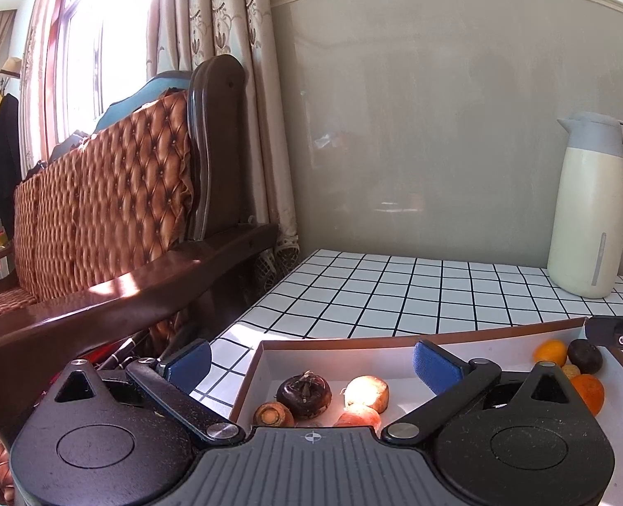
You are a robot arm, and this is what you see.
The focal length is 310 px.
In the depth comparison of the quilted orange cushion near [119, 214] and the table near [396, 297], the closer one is the table.
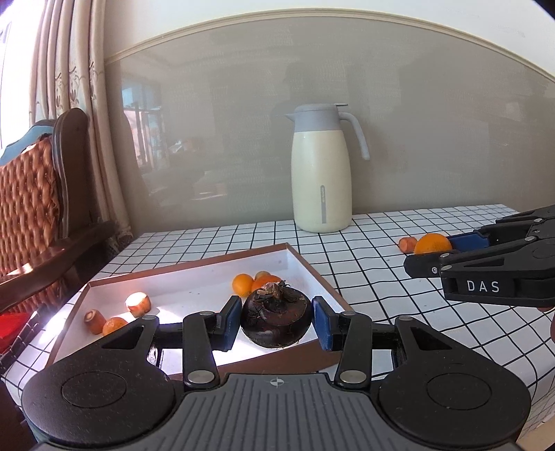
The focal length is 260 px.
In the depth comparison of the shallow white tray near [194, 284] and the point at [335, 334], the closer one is the point at [335, 334].
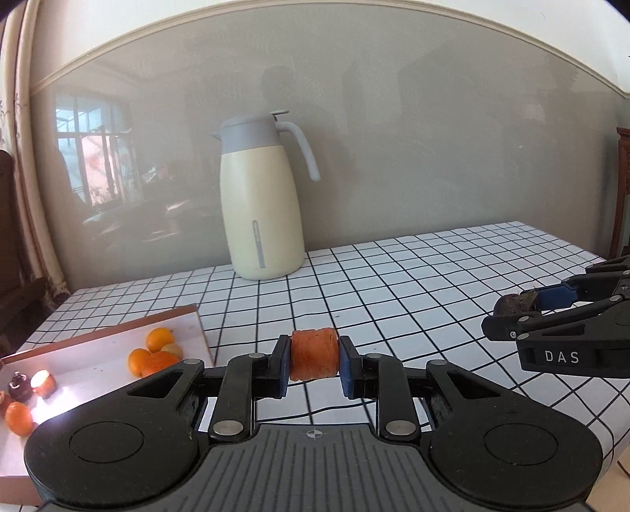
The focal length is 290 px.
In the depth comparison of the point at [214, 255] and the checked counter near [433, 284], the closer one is the checked counter near [433, 284].
